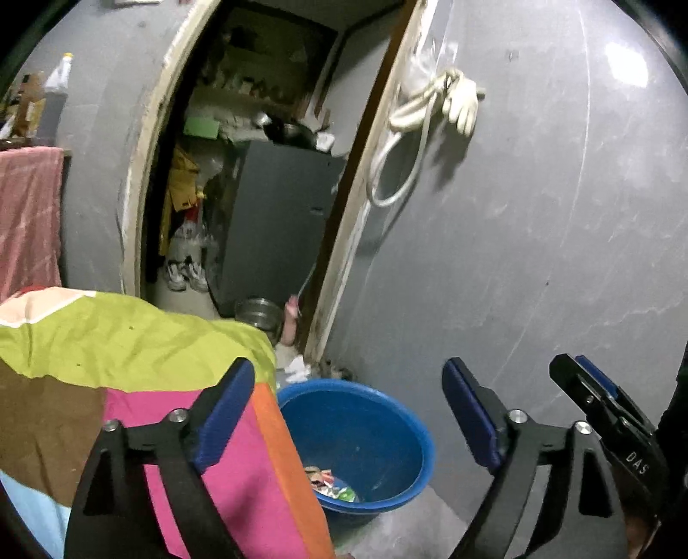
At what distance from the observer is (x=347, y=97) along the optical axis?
127.1 centimetres

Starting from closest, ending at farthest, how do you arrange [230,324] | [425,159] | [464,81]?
[230,324], [464,81], [425,159]

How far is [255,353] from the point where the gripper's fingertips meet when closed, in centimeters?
20.1

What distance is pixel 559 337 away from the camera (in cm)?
43.5

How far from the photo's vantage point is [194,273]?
1345 millimetres

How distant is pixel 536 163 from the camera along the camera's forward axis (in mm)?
472

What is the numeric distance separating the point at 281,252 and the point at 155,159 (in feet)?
2.372

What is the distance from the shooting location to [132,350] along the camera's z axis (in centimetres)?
23.7

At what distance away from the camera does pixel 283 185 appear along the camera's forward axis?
1058mm

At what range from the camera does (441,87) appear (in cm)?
59.7

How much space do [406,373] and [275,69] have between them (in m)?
2.129

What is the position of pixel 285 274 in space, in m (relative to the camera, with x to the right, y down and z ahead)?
(-0.290, -0.071, 1.257)

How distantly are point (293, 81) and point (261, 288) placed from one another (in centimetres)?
160.0

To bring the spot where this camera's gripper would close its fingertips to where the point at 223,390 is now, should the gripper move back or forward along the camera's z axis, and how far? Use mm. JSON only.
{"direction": "back", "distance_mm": 46}

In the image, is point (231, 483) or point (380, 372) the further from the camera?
point (380, 372)

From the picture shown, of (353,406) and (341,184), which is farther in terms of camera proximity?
(341,184)

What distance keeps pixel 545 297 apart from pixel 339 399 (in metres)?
0.502

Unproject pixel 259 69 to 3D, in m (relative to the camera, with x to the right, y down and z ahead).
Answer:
(-0.629, -1.614, 1.355)

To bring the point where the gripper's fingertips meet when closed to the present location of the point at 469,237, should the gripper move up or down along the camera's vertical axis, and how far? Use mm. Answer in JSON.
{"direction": "up", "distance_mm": 177}

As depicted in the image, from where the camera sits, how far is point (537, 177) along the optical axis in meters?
0.475

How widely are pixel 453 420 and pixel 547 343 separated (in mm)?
350

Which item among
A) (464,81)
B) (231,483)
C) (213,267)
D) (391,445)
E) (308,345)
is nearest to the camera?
(231,483)

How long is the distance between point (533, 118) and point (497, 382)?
2.316ft

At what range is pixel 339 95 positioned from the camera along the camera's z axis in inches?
53.06

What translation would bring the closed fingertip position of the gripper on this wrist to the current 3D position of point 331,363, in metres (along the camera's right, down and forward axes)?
(-0.060, 0.287, 0.990)

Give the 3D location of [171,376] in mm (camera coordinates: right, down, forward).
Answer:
(-189, 95, 231)

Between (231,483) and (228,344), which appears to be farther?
(228,344)
